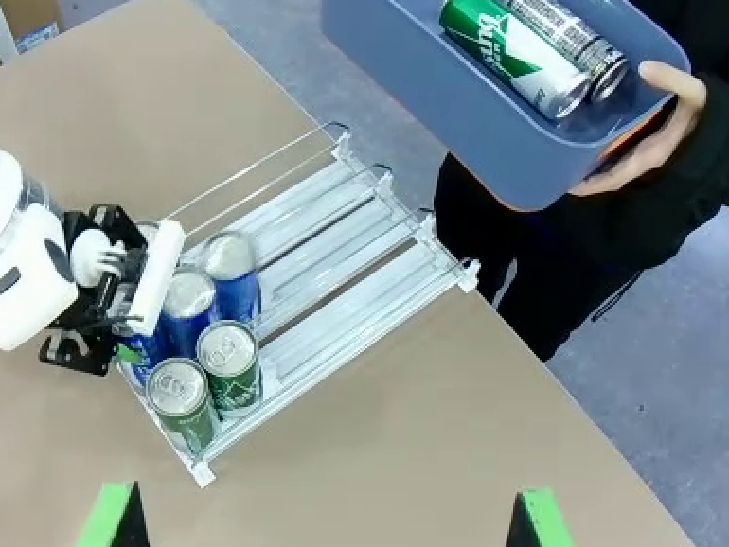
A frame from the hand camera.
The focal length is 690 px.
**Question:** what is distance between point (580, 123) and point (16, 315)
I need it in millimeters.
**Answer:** Around 454 millimeters

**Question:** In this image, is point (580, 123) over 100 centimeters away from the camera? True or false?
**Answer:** False

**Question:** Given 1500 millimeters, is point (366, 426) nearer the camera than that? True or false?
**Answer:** True

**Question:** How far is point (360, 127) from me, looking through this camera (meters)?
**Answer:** Around 2.040 meters

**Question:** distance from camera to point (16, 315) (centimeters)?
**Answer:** Around 38.2 centimeters

